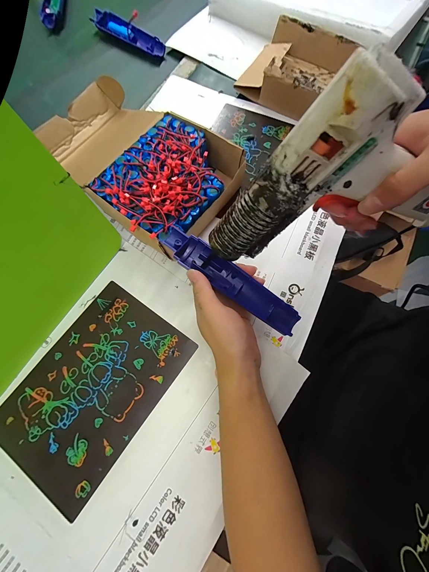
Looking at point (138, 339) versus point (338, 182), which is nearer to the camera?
point (338, 182)

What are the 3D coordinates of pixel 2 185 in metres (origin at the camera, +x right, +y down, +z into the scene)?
(-0.525, -0.248, 0.612)

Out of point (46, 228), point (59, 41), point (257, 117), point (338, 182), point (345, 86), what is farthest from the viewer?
point (46, 228)

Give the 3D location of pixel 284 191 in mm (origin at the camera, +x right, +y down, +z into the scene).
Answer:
(50, -67, 177)

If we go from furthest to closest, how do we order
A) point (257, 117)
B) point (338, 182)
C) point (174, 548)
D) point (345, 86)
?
point (257, 117)
point (174, 548)
point (338, 182)
point (345, 86)

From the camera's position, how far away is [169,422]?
275 millimetres

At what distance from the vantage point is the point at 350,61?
0.13 metres

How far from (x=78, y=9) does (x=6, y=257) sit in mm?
561

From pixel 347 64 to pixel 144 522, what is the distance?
398 mm

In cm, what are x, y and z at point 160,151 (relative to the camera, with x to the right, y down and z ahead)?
(-7.0, -17.4, 31.9)

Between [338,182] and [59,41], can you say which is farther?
[59,41]

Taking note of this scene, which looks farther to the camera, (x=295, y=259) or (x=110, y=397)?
(x=295, y=259)

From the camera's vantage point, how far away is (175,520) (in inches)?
9.70

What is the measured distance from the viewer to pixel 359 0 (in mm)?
493

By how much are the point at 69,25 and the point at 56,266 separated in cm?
51.8

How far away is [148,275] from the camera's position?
1.087ft

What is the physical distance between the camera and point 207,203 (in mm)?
308

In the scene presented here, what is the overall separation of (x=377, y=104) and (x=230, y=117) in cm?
34.7

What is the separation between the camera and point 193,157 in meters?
0.32

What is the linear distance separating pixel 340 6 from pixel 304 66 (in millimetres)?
228

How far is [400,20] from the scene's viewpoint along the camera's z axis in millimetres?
478

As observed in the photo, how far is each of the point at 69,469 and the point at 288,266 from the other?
34.2 cm

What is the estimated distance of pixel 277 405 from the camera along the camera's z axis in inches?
11.25
